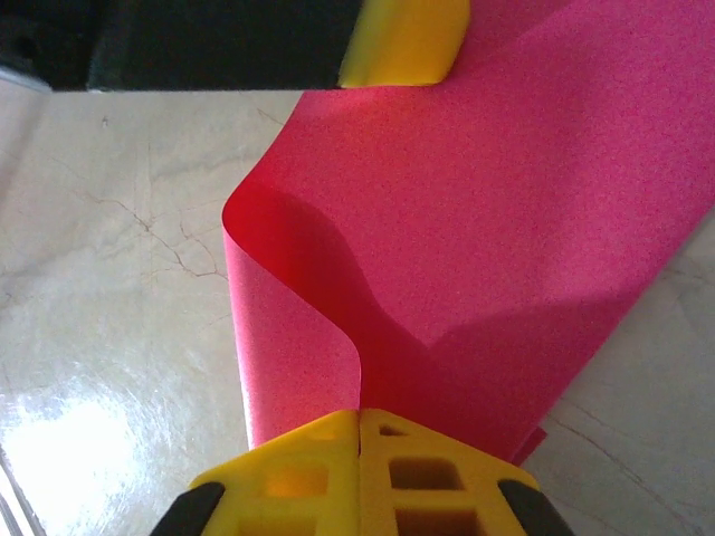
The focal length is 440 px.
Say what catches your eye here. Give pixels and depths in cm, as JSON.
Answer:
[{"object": "paper", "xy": [469, 223], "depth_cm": 9.1}]

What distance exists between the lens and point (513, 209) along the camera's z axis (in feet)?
0.285

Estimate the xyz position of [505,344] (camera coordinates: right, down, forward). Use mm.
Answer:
(30, 15, 87)

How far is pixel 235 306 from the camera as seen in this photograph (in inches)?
5.13

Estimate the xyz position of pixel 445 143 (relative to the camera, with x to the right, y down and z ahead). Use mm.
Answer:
(20, -27, 95)

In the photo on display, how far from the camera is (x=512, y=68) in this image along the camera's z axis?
0.289 ft

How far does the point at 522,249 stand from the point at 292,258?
57 mm

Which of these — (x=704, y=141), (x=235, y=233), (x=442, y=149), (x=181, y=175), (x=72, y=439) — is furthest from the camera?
(x=72, y=439)

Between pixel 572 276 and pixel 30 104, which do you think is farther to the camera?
pixel 30 104

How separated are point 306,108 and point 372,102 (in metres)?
0.022

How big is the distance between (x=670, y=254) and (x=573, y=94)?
34mm

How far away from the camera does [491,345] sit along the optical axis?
0.088 meters

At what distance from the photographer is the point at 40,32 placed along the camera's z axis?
0.061 m

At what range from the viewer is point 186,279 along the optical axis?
146 millimetres

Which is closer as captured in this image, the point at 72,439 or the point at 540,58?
the point at 540,58

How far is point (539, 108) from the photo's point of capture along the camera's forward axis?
85mm

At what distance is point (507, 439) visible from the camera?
3.42 inches

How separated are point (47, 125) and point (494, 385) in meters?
0.225
